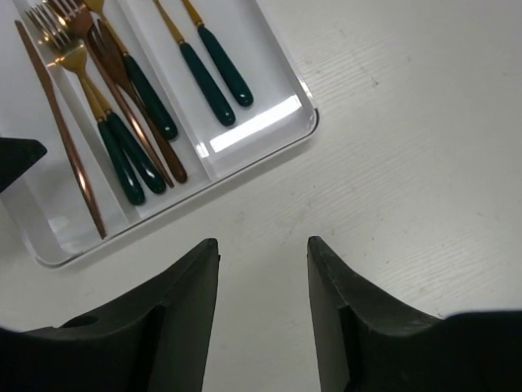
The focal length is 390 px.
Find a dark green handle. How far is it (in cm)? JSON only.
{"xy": [216, 99], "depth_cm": 34.4}
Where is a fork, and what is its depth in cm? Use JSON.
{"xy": [69, 48], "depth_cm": 34.4}
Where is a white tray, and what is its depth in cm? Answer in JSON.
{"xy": [3, 101], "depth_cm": 35.2}
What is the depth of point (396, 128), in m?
0.361
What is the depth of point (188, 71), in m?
0.352
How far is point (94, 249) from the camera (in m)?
0.353
